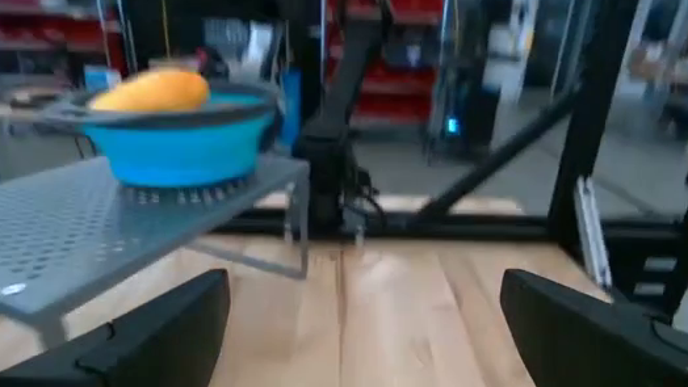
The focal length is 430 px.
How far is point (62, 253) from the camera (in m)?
0.286
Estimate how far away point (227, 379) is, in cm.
38.9
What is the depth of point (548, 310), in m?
0.087
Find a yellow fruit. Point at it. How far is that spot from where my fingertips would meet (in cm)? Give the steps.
Where the fingertips would meet: pixel (369, 291), depth ≈ 11.0 cm
Yellow fruit: pixel (167, 89), depth ≈ 38.5 cm
Forward = object depth − fingertip depth = 38.5 − 11.0 = 27.5 cm
Right of the fingertips ≈ -15.9 cm
Down from the fingertips ≈ -13.6 cm
Total distance = √(forward² + right² + down²) = √(27.5² + (-15.9)² + (-13.6)²) = 34.6 cm
